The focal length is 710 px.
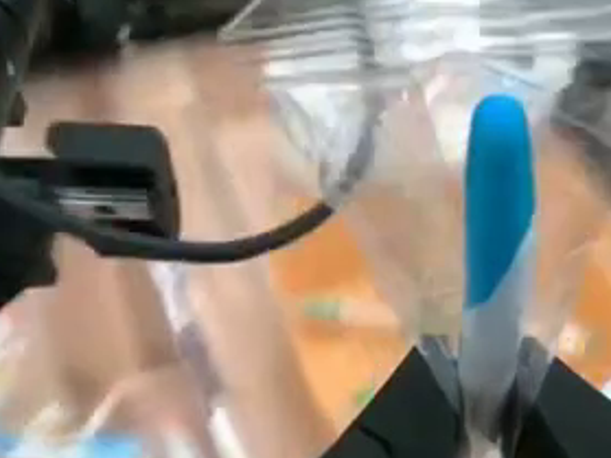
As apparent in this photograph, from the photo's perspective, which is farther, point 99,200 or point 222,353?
point 222,353

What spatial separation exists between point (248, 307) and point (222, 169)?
119mm

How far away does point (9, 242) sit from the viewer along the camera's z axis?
240mm

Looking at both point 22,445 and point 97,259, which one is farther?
point 97,259

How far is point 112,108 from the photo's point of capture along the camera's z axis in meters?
0.558

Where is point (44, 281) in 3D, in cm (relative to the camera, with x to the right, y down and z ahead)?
(-9.0, 1.9, 26.3)

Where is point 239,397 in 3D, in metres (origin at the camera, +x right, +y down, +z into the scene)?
(-0.036, 0.096, 0.411)

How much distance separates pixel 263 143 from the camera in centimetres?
54.4

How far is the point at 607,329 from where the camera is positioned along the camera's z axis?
41.4cm

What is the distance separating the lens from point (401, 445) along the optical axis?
2.71 inches

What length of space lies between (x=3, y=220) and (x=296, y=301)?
9.53 inches

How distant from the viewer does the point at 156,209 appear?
248 millimetres

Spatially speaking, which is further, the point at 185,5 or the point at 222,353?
the point at 185,5

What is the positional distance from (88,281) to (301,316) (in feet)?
0.431

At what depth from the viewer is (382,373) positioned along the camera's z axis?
418 millimetres

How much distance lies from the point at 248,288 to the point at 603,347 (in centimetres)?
22.3

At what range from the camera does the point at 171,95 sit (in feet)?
1.874

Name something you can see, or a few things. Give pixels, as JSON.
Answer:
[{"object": "wrapper", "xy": [364, 44]}]
